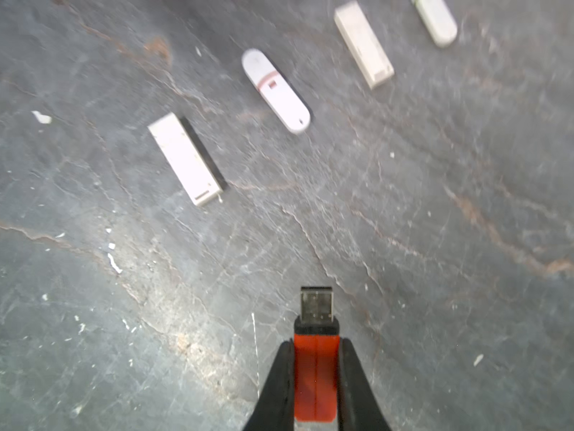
Input: If a caption for this image read 'the white block near (193, 174) is on the left, the red usb drive near (315, 327) is on the right', would the caption contain an error?
A) no
B) yes
Output: A)
Input: Would it be false to say the white block near (193, 174) is to the right of the red usb drive near (315, 327) from the camera's view?
A) yes
B) no
Output: A)
Input: If the two objects were actually the same size, which would look bigger in the image, the red usb drive near (315, 327) or the white block near (193, 174)?
A) the white block
B) the red usb drive
Output: B)
